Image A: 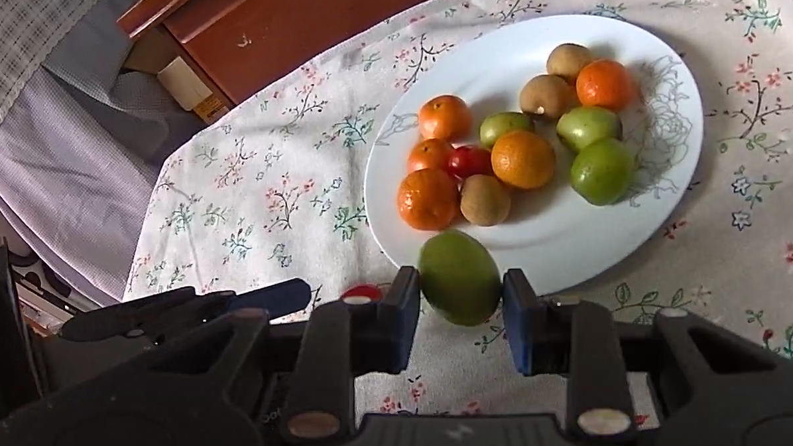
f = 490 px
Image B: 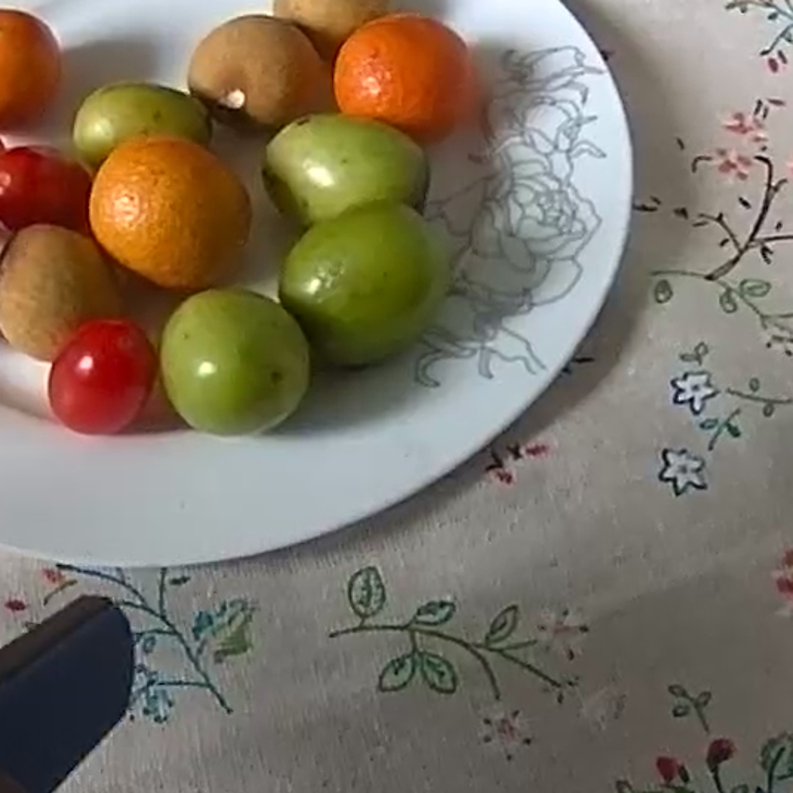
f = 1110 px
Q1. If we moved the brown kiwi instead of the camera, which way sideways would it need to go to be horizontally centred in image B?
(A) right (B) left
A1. (A) right

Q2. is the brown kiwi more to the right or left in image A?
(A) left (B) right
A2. (B) right

